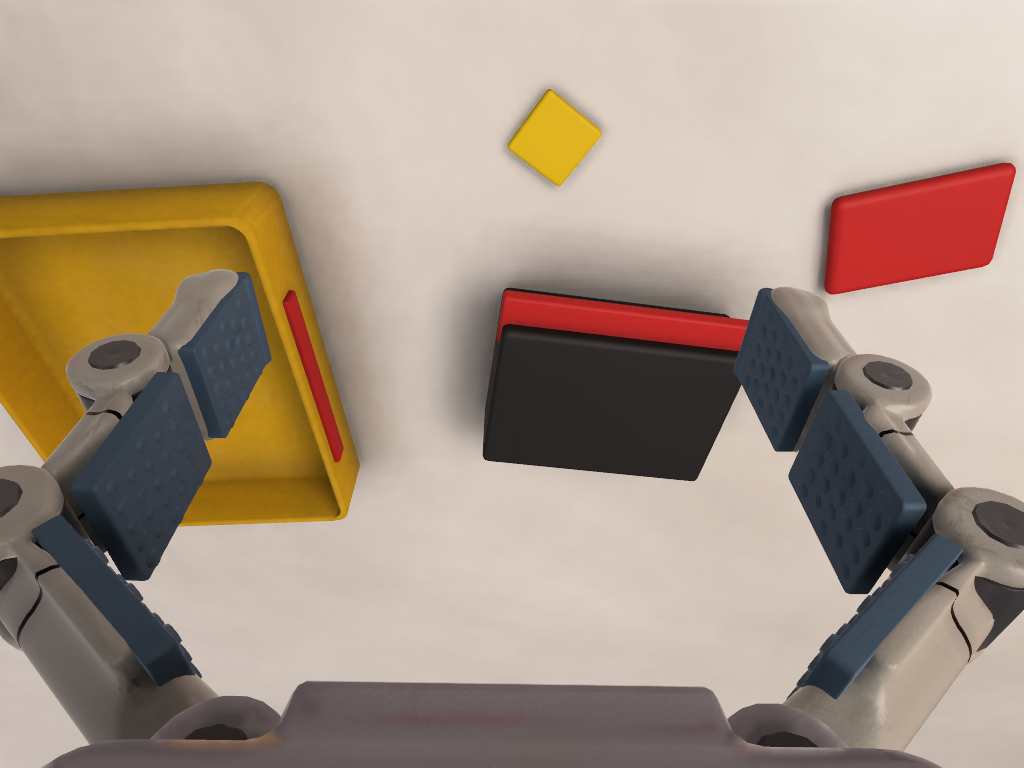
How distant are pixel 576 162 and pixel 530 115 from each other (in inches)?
1.30

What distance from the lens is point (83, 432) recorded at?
0.093 metres

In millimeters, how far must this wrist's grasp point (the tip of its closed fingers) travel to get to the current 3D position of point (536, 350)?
201

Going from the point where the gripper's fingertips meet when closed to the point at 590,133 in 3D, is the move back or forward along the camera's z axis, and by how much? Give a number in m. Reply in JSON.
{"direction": "forward", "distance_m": 0.173}

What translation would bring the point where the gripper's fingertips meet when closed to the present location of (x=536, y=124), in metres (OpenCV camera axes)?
(0.013, -0.114, 0.170)

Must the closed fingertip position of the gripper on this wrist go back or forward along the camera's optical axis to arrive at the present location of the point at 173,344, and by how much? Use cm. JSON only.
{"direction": "back", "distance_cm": 3.0}

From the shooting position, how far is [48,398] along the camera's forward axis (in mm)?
394

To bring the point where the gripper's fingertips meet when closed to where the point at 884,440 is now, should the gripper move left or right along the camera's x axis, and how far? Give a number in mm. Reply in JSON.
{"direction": "right", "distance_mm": 59}

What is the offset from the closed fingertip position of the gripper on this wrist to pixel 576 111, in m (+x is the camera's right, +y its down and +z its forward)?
(0.033, -0.119, 0.167)

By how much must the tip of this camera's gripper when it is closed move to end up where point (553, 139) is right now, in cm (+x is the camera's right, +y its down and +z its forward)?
(2.2, -10.8, 17.5)

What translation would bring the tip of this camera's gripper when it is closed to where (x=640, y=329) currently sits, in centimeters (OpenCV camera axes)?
(7.1, -1.6, 20.1)

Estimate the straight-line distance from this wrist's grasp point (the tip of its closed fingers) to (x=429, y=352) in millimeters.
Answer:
267

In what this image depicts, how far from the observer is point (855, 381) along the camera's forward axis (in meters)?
0.107

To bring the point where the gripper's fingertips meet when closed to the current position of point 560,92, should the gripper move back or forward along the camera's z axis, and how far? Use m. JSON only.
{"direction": "forward", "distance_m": 0.166}

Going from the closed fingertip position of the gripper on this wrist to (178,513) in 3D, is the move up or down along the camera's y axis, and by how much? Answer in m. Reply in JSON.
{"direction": "down", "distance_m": 0.035}

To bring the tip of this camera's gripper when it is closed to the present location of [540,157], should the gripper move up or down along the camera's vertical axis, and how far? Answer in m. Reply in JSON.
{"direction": "up", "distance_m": 0.101}

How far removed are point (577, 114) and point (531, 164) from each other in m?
0.033

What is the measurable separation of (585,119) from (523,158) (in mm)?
36

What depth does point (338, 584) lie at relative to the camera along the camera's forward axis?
56.0 cm

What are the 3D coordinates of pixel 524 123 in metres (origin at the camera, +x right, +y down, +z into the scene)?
(0.006, -0.129, 0.310)
